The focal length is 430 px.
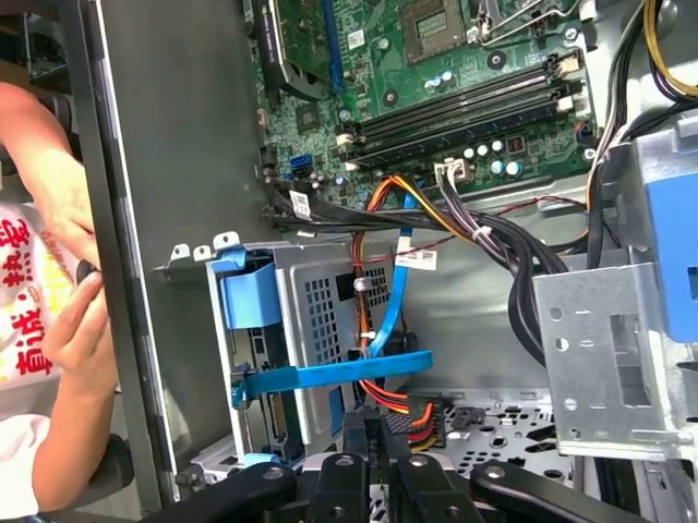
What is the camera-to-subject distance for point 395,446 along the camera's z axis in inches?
5.21

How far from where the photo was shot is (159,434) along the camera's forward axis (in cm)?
23.5

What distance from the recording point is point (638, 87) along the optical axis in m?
0.246

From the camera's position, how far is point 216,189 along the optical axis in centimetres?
31.0

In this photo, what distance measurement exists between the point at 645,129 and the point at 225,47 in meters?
0.302

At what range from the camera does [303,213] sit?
27.9 cm

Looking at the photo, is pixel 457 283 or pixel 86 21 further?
pixel 457 283

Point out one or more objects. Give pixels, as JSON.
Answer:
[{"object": "flat blue cable", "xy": [395, 295]}, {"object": "black plug", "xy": [438, 421]}]

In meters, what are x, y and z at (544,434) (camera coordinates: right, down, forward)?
(0.115, 0.097, 0.249)

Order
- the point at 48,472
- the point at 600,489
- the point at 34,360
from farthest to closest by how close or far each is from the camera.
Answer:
the point at 34,360, the point at 48,472, the point at 600,489

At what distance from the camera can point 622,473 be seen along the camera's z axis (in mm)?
151

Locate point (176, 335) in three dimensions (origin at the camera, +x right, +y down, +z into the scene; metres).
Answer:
(-0.100, 0.040, 0.253)

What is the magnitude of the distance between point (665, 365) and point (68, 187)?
21.33 inches

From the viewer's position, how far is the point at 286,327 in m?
0.211

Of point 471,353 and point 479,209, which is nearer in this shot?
point 479,209

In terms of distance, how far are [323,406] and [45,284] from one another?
2.074 feet

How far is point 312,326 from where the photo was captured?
0.229 metres

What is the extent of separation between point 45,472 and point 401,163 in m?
0.630
